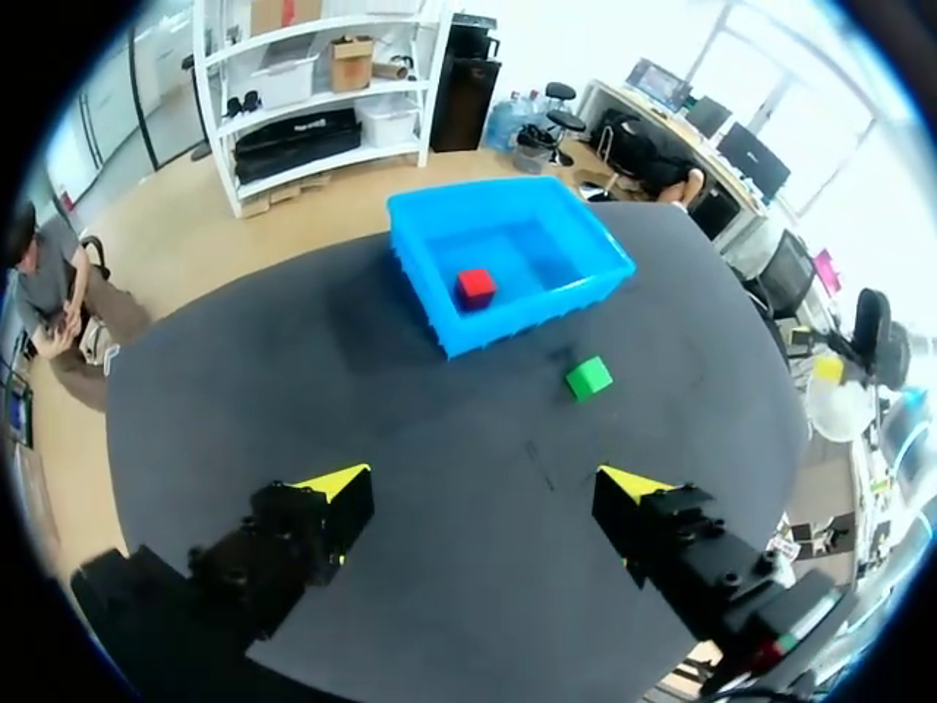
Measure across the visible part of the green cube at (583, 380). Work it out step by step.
Actual span ≈ 4.3 cm
Edge pixels: (569, 389), (606, 368)
Span in the image = √((606 − 569)² + (389 − 368)²) = 43 px
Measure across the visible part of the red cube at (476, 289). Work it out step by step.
Actual span ≈ 3.7 cm
Edge pixels: (457, 289), (495, 289)
Span in the image = 495 − 457 = 38 px
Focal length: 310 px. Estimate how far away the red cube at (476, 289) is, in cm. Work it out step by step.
Depth = focal length × actual span / span in the image = 310 × 3.7 / 38 = 30.2 cm
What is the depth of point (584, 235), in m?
0.345
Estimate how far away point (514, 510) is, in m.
0.240
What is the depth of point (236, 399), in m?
0.221
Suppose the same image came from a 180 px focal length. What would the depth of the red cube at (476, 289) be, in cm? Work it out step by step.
Depth = focal length × actual span / span in the image = 180 × 3.7 / 38 = 17.5 cm
